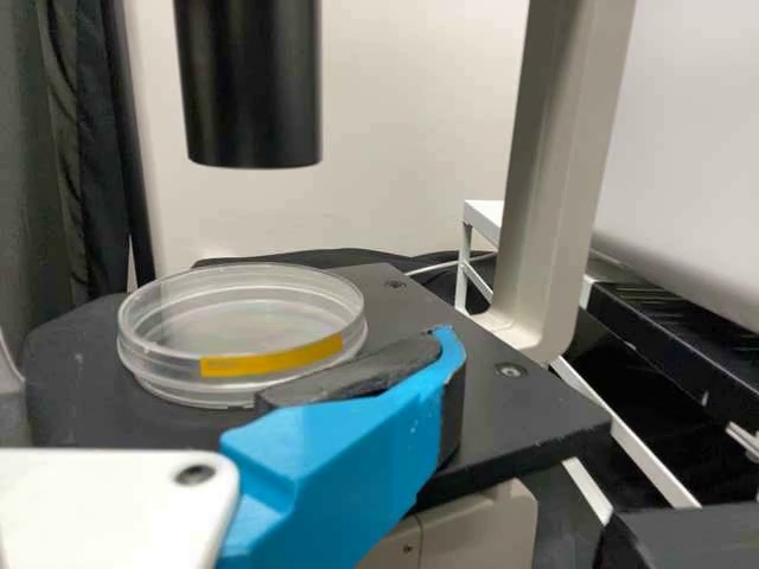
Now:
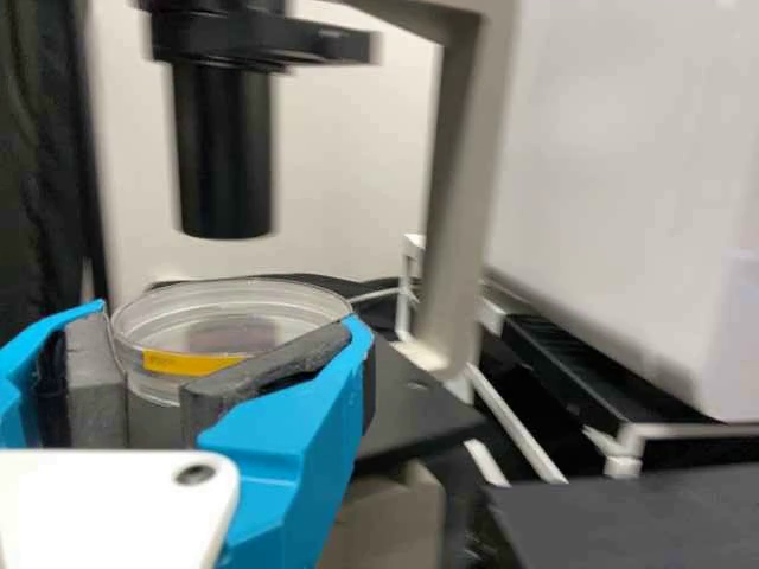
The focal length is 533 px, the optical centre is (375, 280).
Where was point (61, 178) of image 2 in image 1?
[101, 152]
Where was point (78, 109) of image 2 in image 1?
[115, 78]
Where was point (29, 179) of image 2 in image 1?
[69, 154]
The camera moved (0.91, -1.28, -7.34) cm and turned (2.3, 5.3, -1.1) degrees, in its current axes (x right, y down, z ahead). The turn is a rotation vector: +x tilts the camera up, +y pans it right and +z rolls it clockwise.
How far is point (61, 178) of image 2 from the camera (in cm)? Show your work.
Same point in image 1: (101, 152)
Lens distortion: small
Without the rotation = (101, 152) rotated by (-2.3, -5.3, 1.1) degrees = (41, 162)
Shift in x = 41 - 61 = -20 px
Pixels from centre = 41 - 375 = -334 px
Depth = (focal length × move right - pixels from centre × move ahead) / shift = (533 × 0.91 - (-334) × (-7.34)) / (-20) = (485.03 - 2451.56) / (-20) = -1966.53 / (-20) = 98.3 cm
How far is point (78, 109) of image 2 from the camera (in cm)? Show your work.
Same point in image 1: (115, 78)
Lens distortion: small
Without the rotation = (115, 78) rotated by (-2.3, -5.3, 1.1) degrees = (59, 87)
Shift in y = 87 - 109 = -22 px
Pixels from centre = 87 - 280 = -193 px
Depth = (focal length × move down - pixels from centre × move ahead) / shift = (533 × (-1.28) - (-193) × (-7.34)) / (-22) = (-682.24 - 1416.62) / (-22) = -2098.86 / (-22) = 95.4 cm
